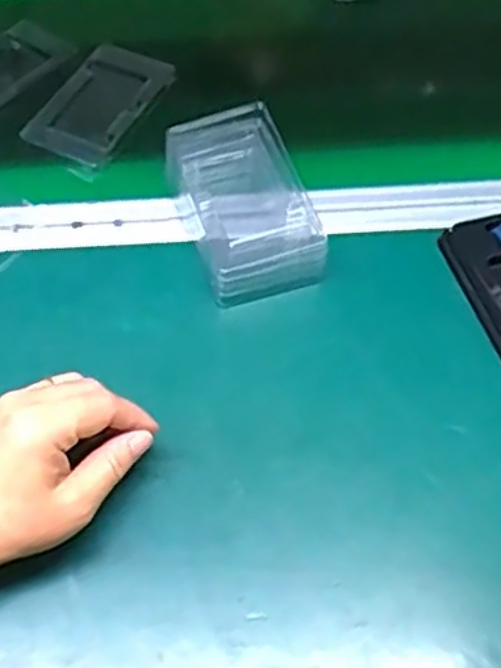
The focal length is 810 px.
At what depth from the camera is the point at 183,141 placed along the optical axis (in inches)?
21.80

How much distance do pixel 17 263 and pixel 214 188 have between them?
5.77 inches

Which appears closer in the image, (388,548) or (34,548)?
(34,548)

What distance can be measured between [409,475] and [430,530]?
32 millimetres

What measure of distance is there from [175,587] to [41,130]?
36.2 centimetres

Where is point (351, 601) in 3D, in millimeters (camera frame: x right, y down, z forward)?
(52, 139, 436)

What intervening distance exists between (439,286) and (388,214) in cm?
7.2

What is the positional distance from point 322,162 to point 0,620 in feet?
1.247

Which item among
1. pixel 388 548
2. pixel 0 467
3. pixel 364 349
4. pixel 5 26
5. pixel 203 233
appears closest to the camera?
pixel 0 467

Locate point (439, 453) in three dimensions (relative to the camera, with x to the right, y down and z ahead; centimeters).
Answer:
(10.7, 6.8, 48.2)

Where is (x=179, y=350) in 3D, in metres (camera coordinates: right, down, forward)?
(-0.046, 0.010, 0.516)

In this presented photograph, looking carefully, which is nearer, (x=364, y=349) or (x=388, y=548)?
(x=388, y=548)

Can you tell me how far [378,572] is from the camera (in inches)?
17.51

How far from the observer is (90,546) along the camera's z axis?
0.444m

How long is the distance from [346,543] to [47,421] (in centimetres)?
17.7

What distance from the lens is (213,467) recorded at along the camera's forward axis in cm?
47.6

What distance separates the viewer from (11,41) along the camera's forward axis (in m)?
0.665

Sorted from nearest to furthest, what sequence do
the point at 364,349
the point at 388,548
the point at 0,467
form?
1. the point at 0,467
2. the point at 388,548
3. the point at 364,349

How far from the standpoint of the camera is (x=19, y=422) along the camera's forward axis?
38.8 cm

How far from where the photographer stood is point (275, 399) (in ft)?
1.641

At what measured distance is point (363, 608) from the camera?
1.422ft

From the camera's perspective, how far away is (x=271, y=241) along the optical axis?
0.530 metres

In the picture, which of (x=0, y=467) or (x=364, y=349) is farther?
(x=364, y=349)
